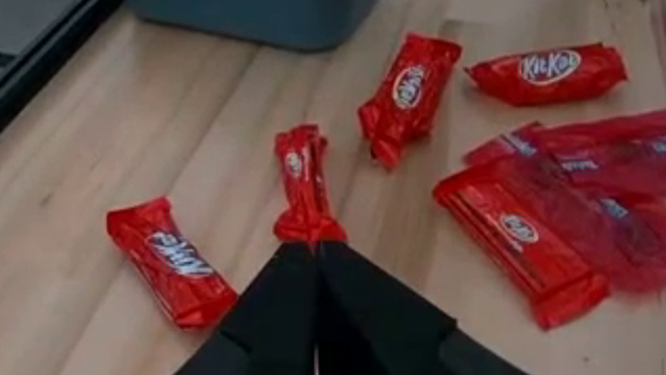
<question>In this picture, how far from the camera is the spot at pixel (28, 296)? (in inches) Digits only.</question>
<answer>12.6</answer>
<question>How far does the red candy located at (298, 181) lie from the point of view of this shot? (in inches) Digits only.</question>
<answer>13.7</answer>
<question>Tell me the distance from the viewpoint to the spot at pixel (24, 28). (in inches) Digits only.</question>
<answer>80.7</answer>
<question>Need depth of the spot at pixel (472, 298) from the camera. (in inches) Digits only.</question>
<answer>12.6</answer>
<question>How far back from the lens is the spot at pixel (143, 189)? (in inches) Digits only.</question>
<answer>14.6</answer>
<question>Could you estimate how far the spot at pixel (189, 277) is from the camera? (in inches) Digits only.</question>
<answer>12.0</answer>
<question>What's the distance from my viewpoint to the spot at pixel (231, 246)? (in inches) Digits only.</question>
<answer>13.4</answer>
